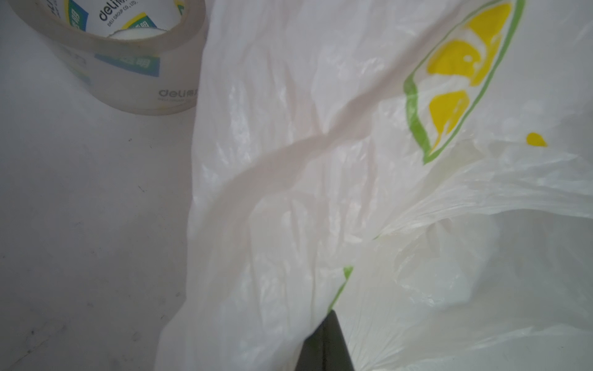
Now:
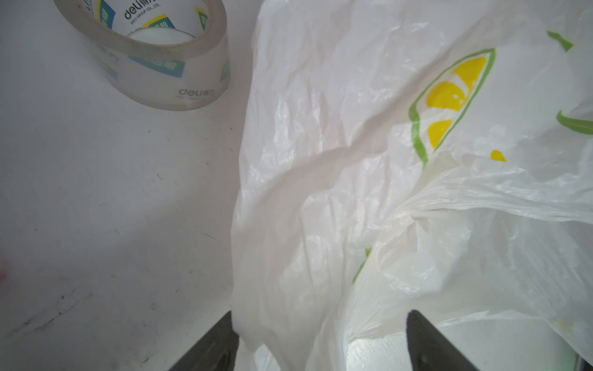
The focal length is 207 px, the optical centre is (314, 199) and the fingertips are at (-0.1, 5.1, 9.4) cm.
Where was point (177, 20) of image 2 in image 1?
[158, 18]
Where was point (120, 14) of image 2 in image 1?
[94, 15]
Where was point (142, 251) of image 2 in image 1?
[122, 273]
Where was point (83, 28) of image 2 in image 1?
[41, 28]
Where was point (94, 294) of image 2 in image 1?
[68, 327]
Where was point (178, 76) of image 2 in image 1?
[155, 75]
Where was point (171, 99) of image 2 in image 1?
[152, 102]
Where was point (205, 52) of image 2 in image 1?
[182, 44]
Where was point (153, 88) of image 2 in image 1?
[129, 92]
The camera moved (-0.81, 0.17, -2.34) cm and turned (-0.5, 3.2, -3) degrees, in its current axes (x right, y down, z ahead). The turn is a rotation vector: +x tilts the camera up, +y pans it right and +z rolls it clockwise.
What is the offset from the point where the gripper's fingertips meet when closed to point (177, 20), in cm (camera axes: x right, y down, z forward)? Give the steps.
Same point in image 1: (158, 18)
Lens distortion: small
Corrected for the turn = (158, 18) rotated by (0.5, -3.2, 3) degrees = (148, -2)
Parallax in x = 148 − 177 = -29 px
Pixels from centre = 148 − 314 = -166 px
Depth = (focal length × move right − pixels from centre × move ahead) / parallax = (207 × (-0.81) − (-166) × (-2.34)) / (-29) = (-167.67 − 388.44) / (-29) = -556.11 / (-29) = 19.2 cm
Right of the camera ≈ -12.8 cm
Down from the camera ≈ -15.6 cm
From the fingertips = (right, down, depth) − fingertips = (-12.8, -15.6, 19.2) − (-0.1, 5.1, 9.4) = (-12.7, -20.7, 9.8) cm
Between the fingers? no
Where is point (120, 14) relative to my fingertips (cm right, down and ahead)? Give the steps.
Same point in image 1: (94, 15)
Lens distortion: small
Corrected for the turn = (94, 15) rotated by (0.5, -3.2, 3) degrees = (77, -13)
Parallax in x = 77 − 120 = -43 px
Pixels from centre = 77 − 314 = -237 px
Depth = (focal length × move right − pixels from centre × move ahead) / parallax = (207 × (-0.81) − (-237) × (-2.34)) / (-43) = (-167.67 − 554.58) / (-43) = -722.25 / (-43) = 16.8 cm
Right of the camera ≈ -15.8 cm
Down from the camera ≈ -14.0 cm
From the fingertips = (right, down, depth) − fingertips = (-15.8, -14.0, 16.8) − (-0.1, 5.1, 9.4) = (-15.7, -19.1, 7.4) cm
Between the fingers? no
